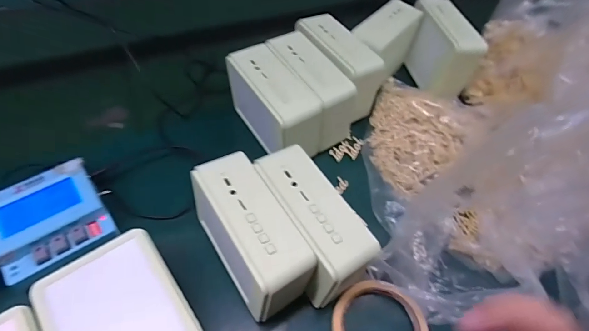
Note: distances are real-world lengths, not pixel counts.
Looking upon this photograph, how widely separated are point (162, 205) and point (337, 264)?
23.7cm

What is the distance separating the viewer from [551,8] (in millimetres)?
589

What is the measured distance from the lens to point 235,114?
500mm

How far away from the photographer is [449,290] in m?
0.371

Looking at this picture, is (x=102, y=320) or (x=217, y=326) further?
(x=217, y=326)

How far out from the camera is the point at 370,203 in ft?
1.390

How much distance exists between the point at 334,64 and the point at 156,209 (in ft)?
0.922

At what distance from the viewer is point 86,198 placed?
1.171 ft

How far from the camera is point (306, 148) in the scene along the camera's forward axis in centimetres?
42.8

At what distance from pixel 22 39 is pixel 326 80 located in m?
0.721

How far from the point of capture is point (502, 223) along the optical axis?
37.4cm

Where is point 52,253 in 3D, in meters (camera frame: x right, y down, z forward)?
(-0.241, 0.088, 0.335)

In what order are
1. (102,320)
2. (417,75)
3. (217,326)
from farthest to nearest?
(417,75) → (217,326) → (102,320)

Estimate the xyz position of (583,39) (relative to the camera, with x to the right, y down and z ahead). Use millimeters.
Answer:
(349, -152, 406)

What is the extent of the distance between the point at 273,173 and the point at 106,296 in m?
0.185

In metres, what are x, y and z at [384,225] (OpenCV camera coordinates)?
(0.108, 0.072, 0.405)

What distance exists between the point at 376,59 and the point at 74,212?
394 millimetres

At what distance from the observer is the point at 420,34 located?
1.819ft

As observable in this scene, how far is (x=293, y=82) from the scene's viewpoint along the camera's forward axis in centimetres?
40.4

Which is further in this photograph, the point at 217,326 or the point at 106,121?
the point at 106,121

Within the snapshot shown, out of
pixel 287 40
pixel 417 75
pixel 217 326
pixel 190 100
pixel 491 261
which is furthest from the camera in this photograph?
pixel 417 75

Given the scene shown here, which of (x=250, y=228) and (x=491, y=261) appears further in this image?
(x=491, y=261)

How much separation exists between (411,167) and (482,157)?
0.094 metres
